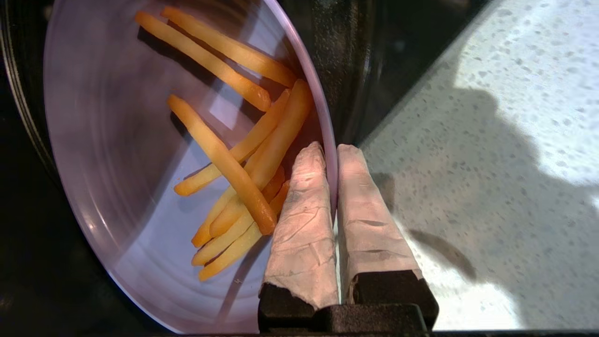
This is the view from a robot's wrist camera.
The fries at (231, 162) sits 15.5 centimetres from the camera.
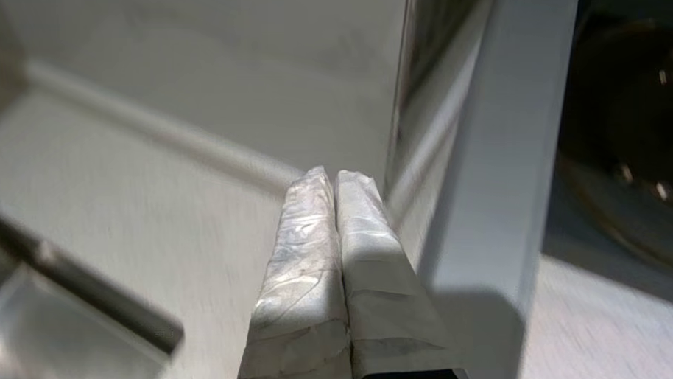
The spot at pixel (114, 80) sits 50.4 centimetres from the camera.
